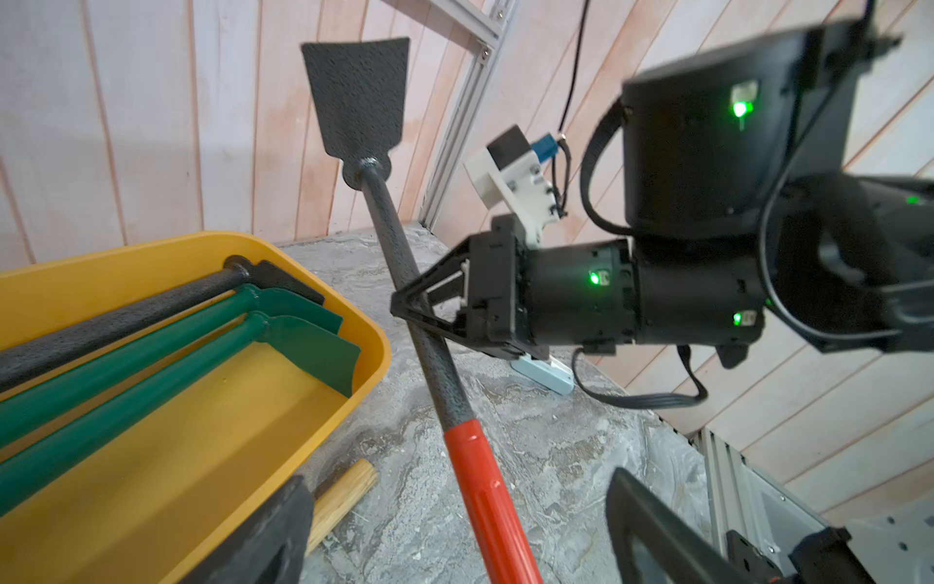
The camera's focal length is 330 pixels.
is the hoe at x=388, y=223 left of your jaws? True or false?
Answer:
True
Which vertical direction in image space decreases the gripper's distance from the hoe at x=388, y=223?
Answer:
Up
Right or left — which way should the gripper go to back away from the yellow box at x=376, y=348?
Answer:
Right
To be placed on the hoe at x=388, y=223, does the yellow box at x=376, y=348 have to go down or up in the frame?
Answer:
Up
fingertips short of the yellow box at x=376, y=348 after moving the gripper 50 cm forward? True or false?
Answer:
False
